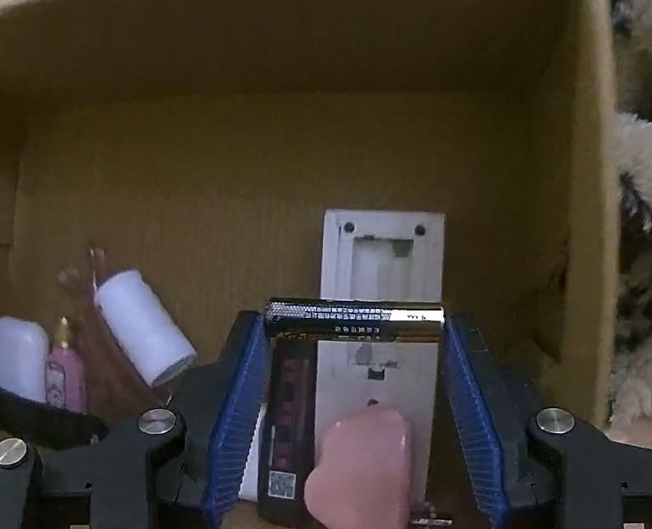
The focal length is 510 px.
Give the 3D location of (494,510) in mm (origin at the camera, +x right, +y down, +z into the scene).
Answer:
(25, 39, 70)

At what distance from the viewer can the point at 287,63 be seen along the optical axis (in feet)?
0.583

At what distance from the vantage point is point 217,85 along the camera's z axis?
0.677ft

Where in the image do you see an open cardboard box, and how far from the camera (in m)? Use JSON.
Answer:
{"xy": [239, 15], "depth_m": 0.140}

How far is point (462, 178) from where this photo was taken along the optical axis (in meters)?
0.190

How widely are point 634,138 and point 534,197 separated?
42 mm

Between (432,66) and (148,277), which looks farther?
(148,277)

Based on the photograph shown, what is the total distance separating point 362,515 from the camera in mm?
157

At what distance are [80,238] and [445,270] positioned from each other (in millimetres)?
179

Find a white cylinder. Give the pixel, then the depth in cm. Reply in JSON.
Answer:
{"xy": [143, 328], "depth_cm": 20.3}

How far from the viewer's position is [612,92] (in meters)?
0.087

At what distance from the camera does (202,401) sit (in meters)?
0.088

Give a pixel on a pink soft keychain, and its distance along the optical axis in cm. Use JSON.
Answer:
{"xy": [362, 485], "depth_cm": 16.1}

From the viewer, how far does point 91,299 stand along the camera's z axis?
23.5cm

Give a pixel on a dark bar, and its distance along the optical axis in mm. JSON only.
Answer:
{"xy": [290, 418], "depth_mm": 186}

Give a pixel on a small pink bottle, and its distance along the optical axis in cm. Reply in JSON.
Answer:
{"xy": [65, 369], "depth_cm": 22.8}

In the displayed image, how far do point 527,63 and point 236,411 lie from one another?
0.143m

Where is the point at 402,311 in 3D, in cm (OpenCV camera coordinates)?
(1.9, 1.2, 12.4)

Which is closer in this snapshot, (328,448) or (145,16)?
(145,16)

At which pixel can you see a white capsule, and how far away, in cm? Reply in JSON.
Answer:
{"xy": [19, 356], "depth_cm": 23.0}

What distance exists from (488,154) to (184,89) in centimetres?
13.6

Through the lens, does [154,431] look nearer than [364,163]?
Yes

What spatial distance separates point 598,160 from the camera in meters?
0.092
